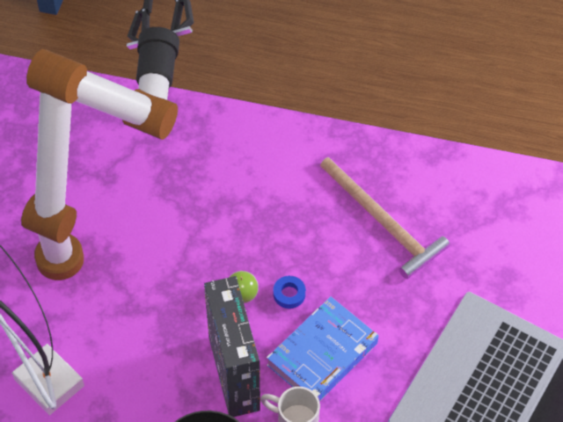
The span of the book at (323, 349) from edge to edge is 0.4 feet.
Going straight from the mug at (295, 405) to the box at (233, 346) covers 0.8 feet.
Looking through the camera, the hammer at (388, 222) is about 8.3 feet away.
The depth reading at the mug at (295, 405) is 7.7 feet.
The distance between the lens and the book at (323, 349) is 7.8 feet.
